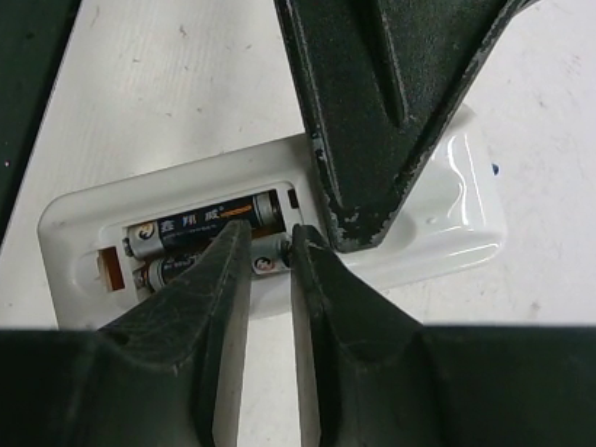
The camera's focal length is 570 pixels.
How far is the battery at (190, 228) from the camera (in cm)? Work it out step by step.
Physical span ≈ 4.5 cm
Edge pixels: (126, 244), (280, 207)
Span in the image = √((280 − 126)² + (244 − 207)²) = 158 px
Depth = focal length × physical span ÷ span in the image = 570 × 4.5 ÷ 158 = 16.2 cm
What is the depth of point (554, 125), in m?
0.553
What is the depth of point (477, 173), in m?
0.156
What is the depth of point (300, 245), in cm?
12.4
